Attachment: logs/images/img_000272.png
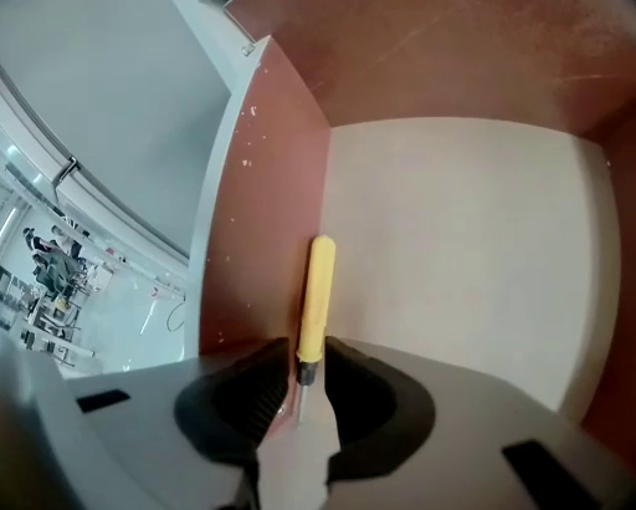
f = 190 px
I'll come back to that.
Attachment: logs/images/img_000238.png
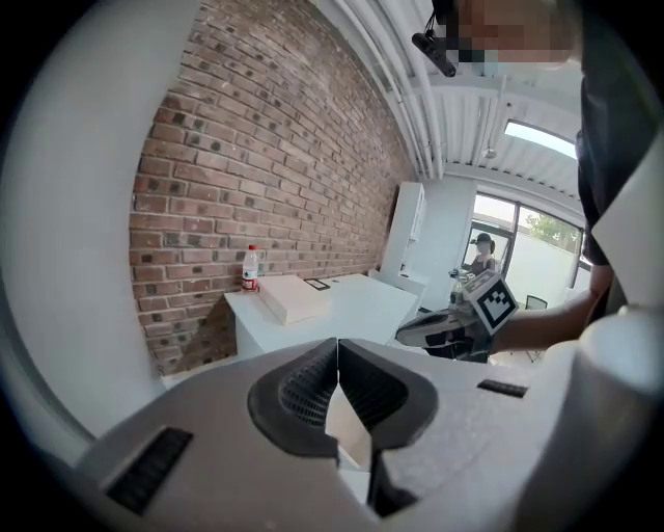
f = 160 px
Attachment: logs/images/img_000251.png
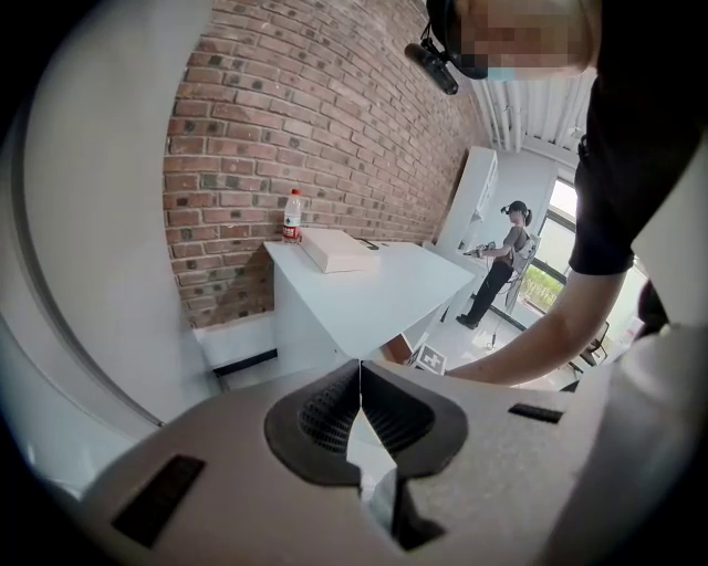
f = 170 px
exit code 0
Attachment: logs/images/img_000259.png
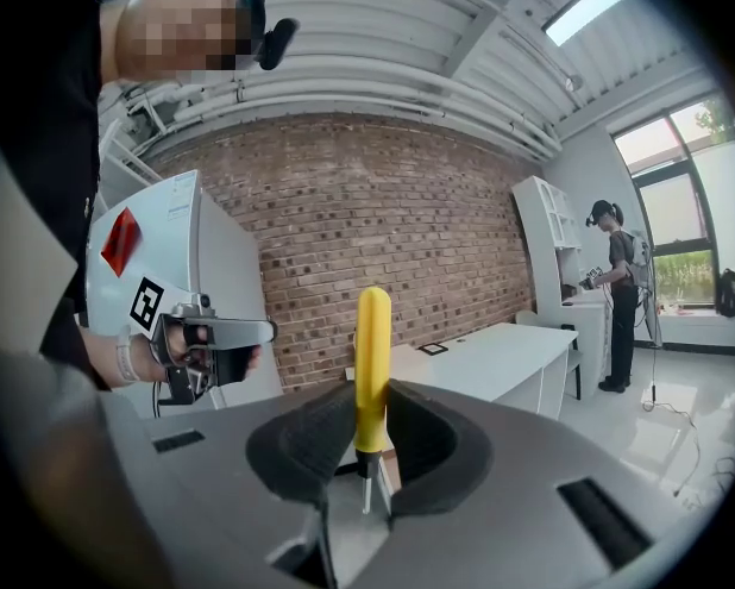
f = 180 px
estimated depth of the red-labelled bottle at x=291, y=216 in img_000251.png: 60.7 cm.
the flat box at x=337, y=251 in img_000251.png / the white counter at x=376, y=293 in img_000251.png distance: 19.8 cm.
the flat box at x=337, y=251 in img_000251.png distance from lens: 57.2 cm.
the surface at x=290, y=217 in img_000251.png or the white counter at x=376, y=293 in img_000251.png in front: The white counter at x=376, y=293 in img_000251.png.
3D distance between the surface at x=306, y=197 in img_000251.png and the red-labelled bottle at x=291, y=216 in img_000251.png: 13.9 cm.
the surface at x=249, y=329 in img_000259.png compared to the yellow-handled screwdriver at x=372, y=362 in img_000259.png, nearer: The yellow-handled screwdriver at x=372, y=362 in img_000259.png.
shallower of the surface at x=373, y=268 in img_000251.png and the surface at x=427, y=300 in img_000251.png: The surface at x=427, y=300 in img_000251.png.
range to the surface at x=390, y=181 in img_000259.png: 110.3 cm.
